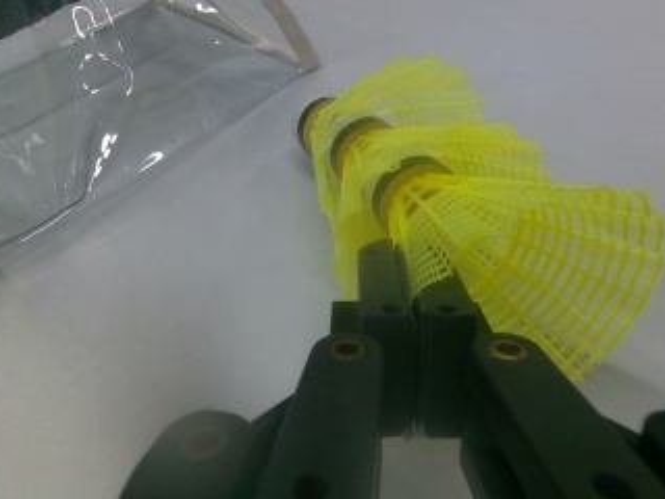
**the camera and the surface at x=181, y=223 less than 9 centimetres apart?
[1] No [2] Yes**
[1] No

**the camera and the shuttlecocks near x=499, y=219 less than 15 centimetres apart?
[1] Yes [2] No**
[1] Yes

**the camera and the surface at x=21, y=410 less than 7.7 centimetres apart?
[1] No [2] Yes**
[1] No

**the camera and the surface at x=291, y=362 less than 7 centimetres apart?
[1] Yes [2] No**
[2] No

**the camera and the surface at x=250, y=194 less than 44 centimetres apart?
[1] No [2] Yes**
[2] Yes

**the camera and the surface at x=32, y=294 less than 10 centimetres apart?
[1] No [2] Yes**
[1] No

